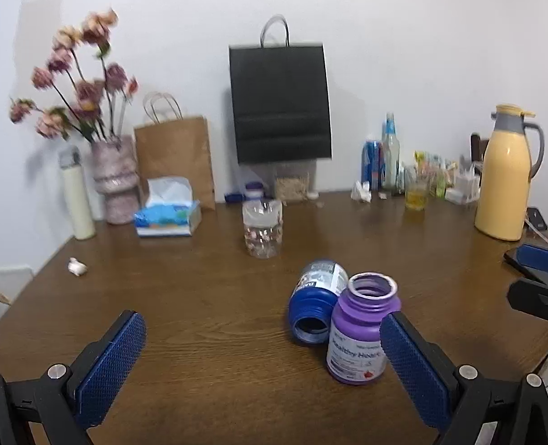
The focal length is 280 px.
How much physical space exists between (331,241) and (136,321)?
0.46 meters

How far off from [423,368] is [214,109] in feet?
2.62

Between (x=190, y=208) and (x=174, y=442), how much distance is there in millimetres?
493

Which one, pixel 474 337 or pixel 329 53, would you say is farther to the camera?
pixel 329 53

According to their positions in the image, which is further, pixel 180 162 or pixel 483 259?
pixel 180 162

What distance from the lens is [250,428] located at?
0.599 ft

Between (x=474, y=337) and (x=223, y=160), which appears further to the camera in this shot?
(x=223, y=160)

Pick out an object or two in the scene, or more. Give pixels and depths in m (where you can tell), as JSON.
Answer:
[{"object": "clear glass cup", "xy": [263, 228]}, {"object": "brown paper bag", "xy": [176, 157], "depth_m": 0.710}, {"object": "black paper bag", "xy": [279, 103], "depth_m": 0.664}, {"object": "yellow thermos jug", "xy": [505, 175]}, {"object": "tissue box", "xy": [167, 215], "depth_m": 0.567}, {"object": "dark wooden table", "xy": [182, 305], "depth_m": 0.348}]

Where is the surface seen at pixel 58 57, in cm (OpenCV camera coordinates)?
(-46.4, -37.1, 38.8)

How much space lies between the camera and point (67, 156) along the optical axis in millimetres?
519

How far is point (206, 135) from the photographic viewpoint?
2.396 feet

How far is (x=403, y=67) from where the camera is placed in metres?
0.81

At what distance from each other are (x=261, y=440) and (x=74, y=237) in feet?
2.23

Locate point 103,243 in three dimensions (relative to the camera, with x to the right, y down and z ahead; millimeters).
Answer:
(-390, 46, 550)

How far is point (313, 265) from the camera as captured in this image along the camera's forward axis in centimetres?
32.3

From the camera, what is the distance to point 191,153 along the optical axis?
2.350ft

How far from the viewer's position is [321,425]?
0.18 meters

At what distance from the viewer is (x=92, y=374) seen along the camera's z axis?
0.193 ft
